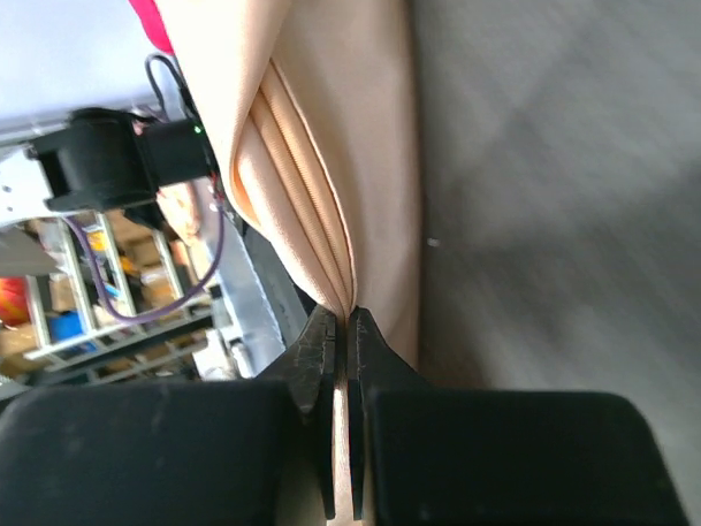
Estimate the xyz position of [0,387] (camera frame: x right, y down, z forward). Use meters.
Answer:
(-2.774, 0.985, 3.573)

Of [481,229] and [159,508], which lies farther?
[481,229]

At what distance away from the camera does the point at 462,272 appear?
6.02 inches

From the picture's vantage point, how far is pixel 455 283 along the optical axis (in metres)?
0.16

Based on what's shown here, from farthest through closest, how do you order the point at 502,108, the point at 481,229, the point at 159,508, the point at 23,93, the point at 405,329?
the point at 23,93, the point at 405,329, the point at 481,229, the point at 502,108, the point at 159,508

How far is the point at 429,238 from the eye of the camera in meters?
0.17

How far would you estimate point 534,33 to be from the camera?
0.323 feet

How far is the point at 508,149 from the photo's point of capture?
116 mm

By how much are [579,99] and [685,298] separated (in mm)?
46

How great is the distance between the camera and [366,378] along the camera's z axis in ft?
0.28

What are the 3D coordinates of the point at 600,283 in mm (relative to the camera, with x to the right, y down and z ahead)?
(59, 5, 104)

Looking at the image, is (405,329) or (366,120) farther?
(405,329)

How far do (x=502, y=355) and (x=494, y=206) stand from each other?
5.1 centimetres

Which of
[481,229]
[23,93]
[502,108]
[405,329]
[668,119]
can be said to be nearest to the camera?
[668,119]

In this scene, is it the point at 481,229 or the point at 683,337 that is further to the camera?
the point at 481,229

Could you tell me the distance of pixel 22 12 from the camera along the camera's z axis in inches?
22.25

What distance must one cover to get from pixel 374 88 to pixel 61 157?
37.1 centimetres

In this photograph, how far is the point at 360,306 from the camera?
13.7 centimetres

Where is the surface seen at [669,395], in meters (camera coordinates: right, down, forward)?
(0.070, 0.029, 0.097)

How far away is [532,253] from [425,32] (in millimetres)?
71

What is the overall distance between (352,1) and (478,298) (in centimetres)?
9.7

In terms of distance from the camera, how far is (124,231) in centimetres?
428.3
